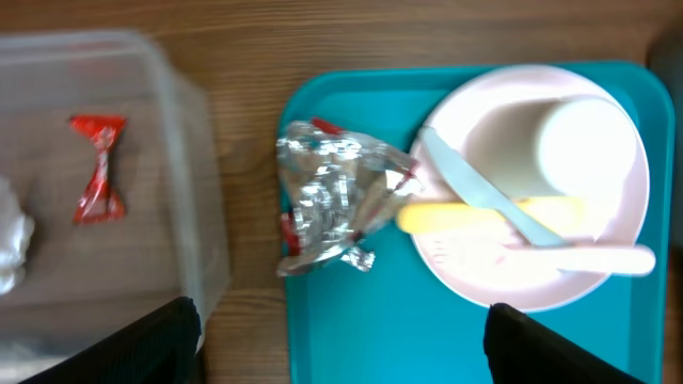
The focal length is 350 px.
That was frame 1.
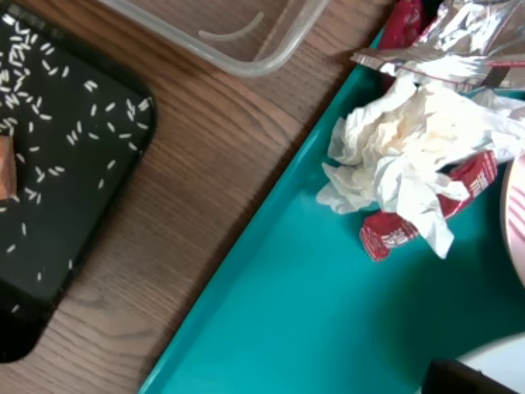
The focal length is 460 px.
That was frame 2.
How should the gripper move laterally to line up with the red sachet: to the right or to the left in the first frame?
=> left
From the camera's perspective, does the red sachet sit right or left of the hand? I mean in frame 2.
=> right
